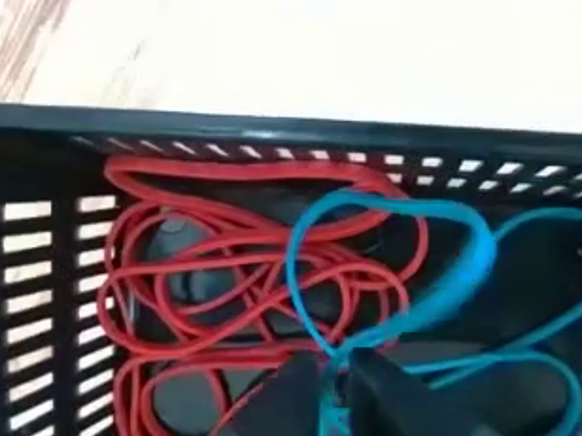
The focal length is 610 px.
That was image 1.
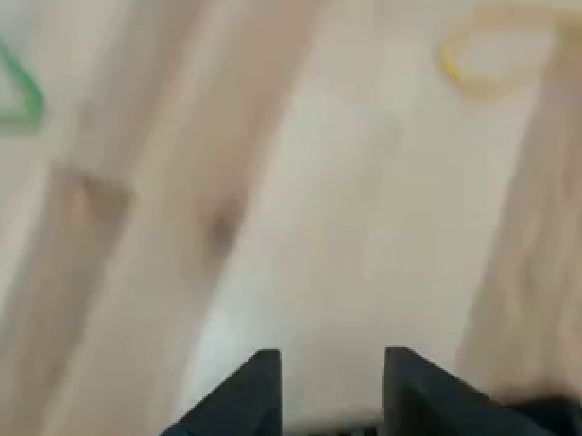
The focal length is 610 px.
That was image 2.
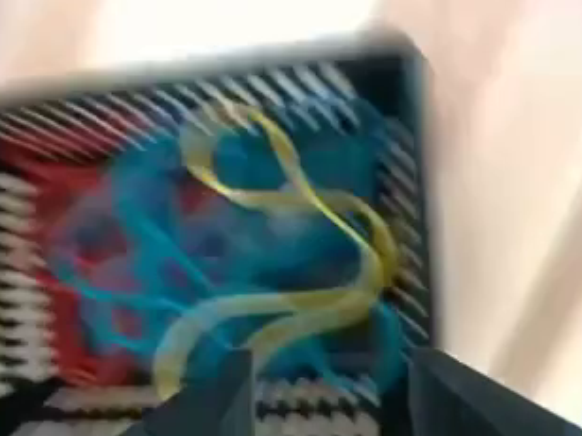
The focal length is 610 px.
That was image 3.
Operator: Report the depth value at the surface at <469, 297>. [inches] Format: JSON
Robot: {"value_in": 8.2}
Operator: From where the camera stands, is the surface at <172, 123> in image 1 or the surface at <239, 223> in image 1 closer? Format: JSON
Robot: {"value": "surface at <172, 123> in image 1"}
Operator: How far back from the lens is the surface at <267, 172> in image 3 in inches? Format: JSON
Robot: {"value_in": 7.9}
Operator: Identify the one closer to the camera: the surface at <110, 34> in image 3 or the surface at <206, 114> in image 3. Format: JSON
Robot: {"value": "surface at <206, 114> in image 3"}
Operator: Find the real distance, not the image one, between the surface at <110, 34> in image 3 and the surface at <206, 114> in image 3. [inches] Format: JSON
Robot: {"value_in": 2.7}
